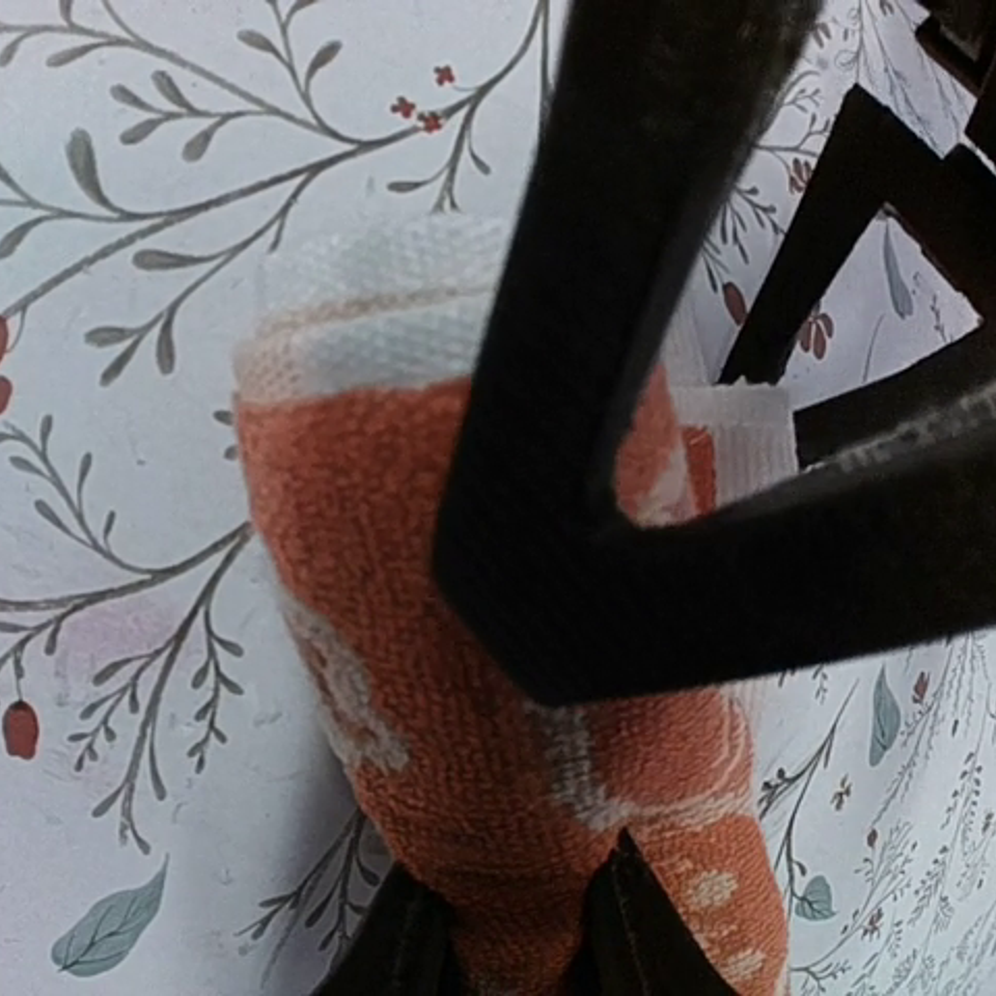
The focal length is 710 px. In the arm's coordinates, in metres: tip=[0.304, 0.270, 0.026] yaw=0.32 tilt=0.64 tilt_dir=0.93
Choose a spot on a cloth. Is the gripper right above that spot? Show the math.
Cloth: at (501, 797)
Spot straight below the gripper: (450, 796)
Offset right in the image ≈ -0.014 m, after correcting for the viewing angle (in raw pixels, the point is right of the landing spot)
Offset up in the image ≈ 0.025 m
Image right, in the arm's axes = (cos(yaw), sin(yaw)) = (cos(0.32), sin(0.32)) = (0.949, 0.315)
Image up, in the arm's axes = (-sin(yaw), cos(yaw)) = (-0.315, 0.949)
Move = offset right · image right + offset up · image up = -0.014 · (0.949, 0.315) + 0.025 · (-0.315, 0.949) = (-0.021, 0.019) m
Target = tip + move = (0.304, 0.270) + (-0.021, 0.019) = (0.283, 0.289) m
Distance to move = √((-0.021)² + 0.019²) = 0.028 m
Lined up (within 0.02 m)? 0.028 ≥ 0.02, so no
